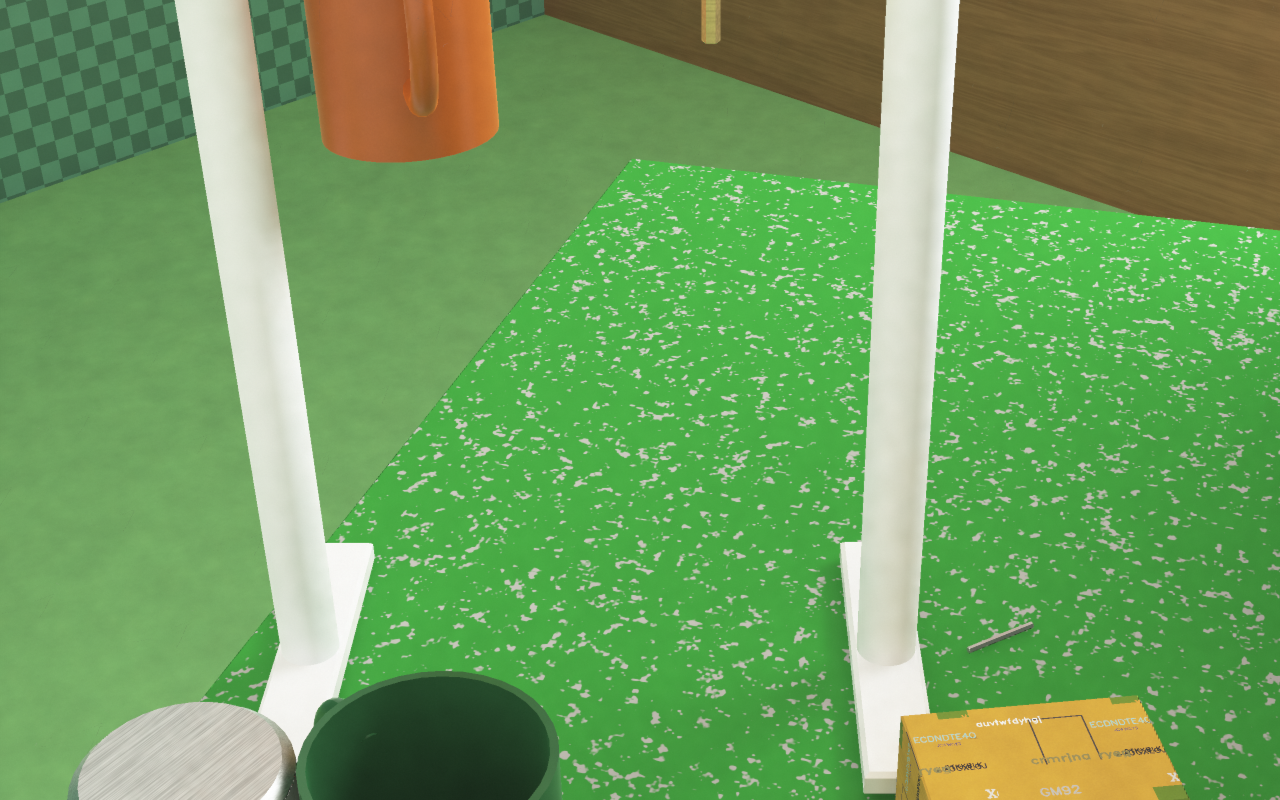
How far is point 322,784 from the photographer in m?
0.618

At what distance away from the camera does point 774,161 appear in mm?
3386

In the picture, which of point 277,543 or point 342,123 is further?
point 277,543

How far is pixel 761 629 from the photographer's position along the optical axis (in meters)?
0.830

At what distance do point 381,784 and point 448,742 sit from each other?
1.10 inches

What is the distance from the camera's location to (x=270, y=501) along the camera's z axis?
2.471ft

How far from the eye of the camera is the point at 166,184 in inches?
132.62

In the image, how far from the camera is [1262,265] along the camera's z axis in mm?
1119

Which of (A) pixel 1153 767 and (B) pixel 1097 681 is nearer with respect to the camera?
(A) pixel 1153 767

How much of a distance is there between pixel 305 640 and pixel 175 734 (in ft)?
0.576

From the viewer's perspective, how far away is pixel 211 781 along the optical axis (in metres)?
0.596

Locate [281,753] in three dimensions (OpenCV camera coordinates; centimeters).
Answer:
(-11.9, 11.7, 60.6)

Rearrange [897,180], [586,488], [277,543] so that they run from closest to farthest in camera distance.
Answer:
[897,180] < [277,543] < [586,488]

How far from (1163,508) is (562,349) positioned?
348 millimetres

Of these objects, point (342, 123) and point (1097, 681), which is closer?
point (342, 123)

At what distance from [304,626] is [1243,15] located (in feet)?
8.044

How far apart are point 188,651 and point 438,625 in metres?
1.456

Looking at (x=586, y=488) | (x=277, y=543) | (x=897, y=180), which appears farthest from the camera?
(x=586, y=488)

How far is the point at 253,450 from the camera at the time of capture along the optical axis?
2.438ft

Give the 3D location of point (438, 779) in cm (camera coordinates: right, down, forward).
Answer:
(-7.2, 13.6, 65.7)

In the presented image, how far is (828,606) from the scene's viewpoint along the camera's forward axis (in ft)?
2.765

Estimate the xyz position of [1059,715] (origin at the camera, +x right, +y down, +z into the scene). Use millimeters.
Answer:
(161, 121, 703)

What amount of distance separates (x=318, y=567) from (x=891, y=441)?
24.8 centimetres
